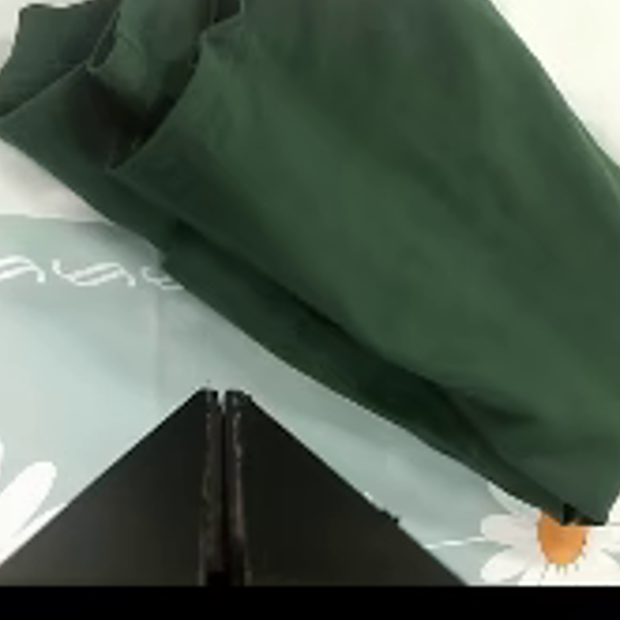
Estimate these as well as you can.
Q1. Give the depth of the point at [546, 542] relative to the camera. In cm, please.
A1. 45 cm.

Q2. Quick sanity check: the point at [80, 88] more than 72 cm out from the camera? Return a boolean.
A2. False

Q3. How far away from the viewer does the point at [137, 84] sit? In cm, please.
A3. 32 cm.

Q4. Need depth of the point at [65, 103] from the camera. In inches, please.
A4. 12 in.

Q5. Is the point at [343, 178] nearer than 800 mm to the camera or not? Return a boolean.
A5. True

